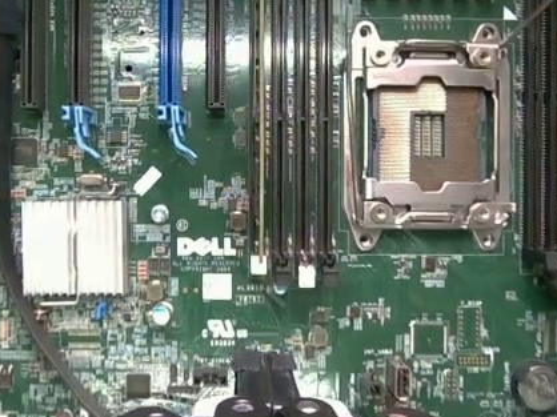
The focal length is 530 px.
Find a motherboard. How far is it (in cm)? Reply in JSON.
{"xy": [297, 141], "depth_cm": 23.3}
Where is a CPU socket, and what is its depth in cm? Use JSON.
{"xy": [425, 112], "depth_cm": 23.5}
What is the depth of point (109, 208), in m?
0.229
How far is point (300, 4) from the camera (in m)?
0.235
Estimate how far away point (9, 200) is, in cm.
23.6
